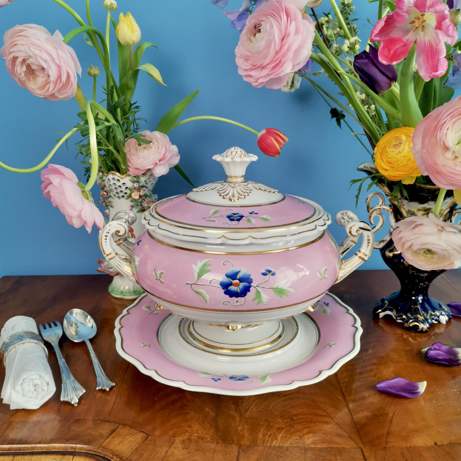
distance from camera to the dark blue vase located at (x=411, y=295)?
roughly 0.914 metres
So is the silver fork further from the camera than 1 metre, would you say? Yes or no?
no
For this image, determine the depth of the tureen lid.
roughly 0.772 metres
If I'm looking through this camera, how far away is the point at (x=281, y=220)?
roughly 0.765 metres
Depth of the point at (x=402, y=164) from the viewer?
roughly 0.749 metres
